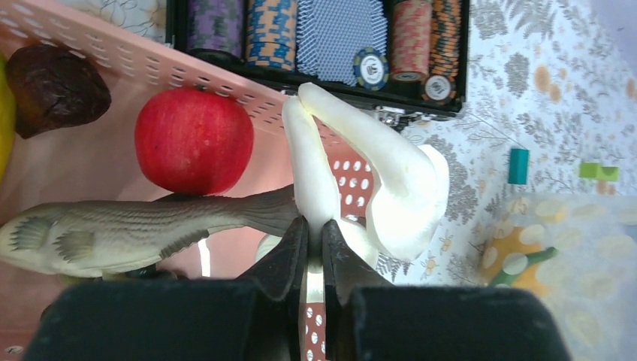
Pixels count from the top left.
(1) The spot at pixel (360, 186) — depth? A rough figure will do.
Solution: The depth of the spot at pixel (360, 186) is 26 centimetres.
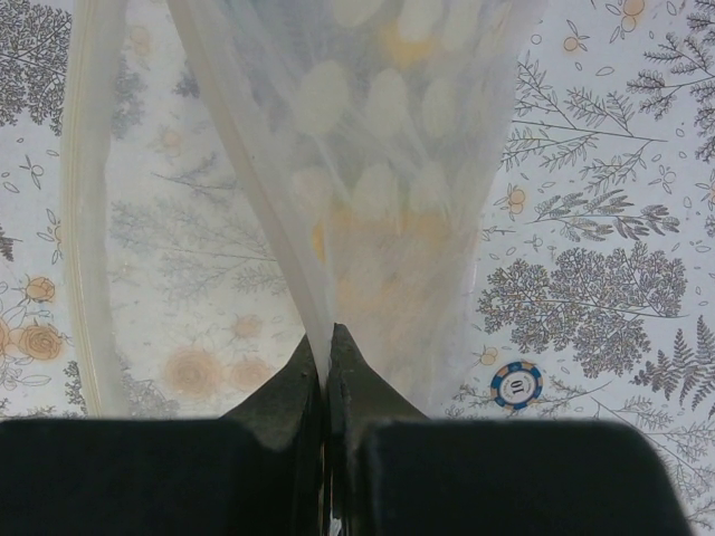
(2) The spot at pixel (654, 202) — depth? A rough figure will do.
Solution: The depth of the spot at pixel (654, 202) is 34 centimetres.
